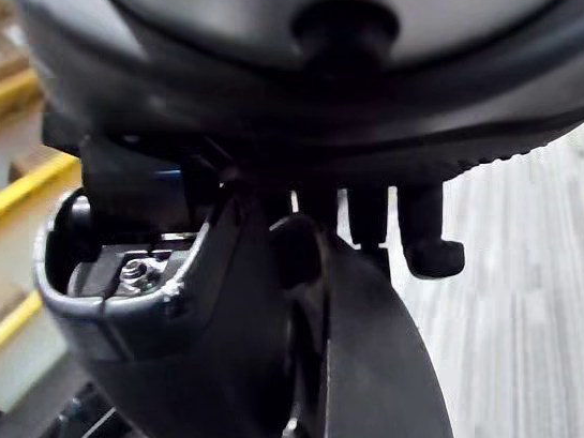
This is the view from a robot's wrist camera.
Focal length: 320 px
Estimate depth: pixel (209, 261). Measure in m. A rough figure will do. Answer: Estimated at 0.06 metres.
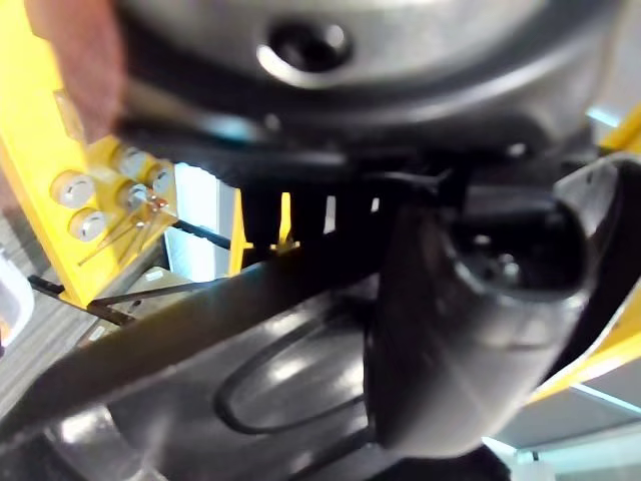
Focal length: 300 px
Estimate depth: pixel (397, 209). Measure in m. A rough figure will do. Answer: Estimated at 0.07 metres.
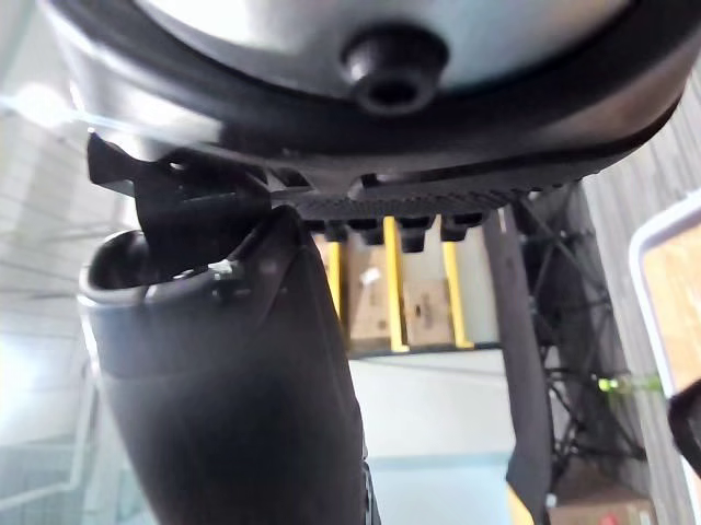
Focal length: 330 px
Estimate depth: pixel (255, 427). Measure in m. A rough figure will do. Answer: Estimated at 0.07 metres.
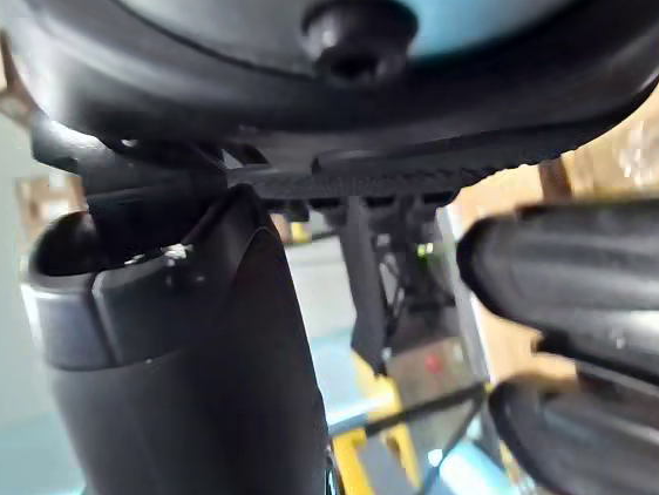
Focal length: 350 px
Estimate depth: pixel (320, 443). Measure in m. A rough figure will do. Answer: Estimated at 0.09 metres.
